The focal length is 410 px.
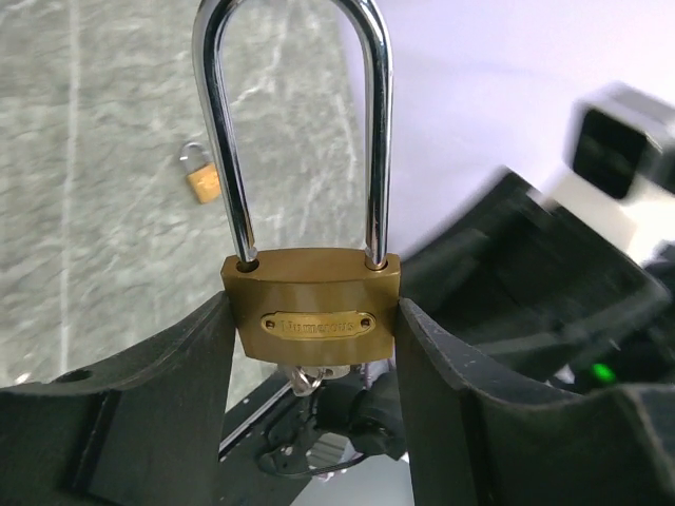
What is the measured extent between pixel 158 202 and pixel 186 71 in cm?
13.5

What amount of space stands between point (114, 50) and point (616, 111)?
368 mm

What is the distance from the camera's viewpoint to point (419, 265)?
0.208 m

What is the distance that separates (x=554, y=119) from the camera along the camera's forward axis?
54.4 cm

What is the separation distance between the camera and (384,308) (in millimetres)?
133

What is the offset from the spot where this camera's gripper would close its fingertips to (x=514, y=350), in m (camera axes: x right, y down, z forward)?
(0.080, 0.022, 0.022)

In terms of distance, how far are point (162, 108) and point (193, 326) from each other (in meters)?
0.335

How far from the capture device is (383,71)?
102 mm

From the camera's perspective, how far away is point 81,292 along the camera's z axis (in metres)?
0.321

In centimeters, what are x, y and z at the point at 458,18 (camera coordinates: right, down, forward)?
(16.8, -32.6, 56.2)

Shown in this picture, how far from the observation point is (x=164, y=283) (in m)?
0.378

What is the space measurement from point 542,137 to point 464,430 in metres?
0.589

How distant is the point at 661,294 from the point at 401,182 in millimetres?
548

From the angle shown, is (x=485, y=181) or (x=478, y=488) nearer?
(x=478, y=488)

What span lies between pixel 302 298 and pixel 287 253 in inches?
0.65

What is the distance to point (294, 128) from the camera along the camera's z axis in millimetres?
528

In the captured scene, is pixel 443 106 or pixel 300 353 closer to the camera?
pixel 300 353

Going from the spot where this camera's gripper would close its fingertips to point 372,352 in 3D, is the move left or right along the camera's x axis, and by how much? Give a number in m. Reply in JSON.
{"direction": "right", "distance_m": 0.018}

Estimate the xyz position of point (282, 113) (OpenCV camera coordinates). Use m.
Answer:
(-0.067, -0.176, 0.508)

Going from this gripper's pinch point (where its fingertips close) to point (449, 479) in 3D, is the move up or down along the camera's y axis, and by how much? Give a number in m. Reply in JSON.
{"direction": "down", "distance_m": 0.023}

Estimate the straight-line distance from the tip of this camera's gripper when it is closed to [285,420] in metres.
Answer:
0.390

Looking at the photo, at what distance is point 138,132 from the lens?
0.360 m

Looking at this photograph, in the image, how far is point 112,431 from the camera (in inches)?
2.40

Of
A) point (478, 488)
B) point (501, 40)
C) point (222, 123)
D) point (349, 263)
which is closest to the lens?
point (478, 488)

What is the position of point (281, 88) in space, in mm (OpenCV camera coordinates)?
(-68, -207, 507)

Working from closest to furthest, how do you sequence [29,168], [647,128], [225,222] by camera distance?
1. [647,128]
2. [29,168]
3. [225,222]

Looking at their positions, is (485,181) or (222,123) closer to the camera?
(222,123)
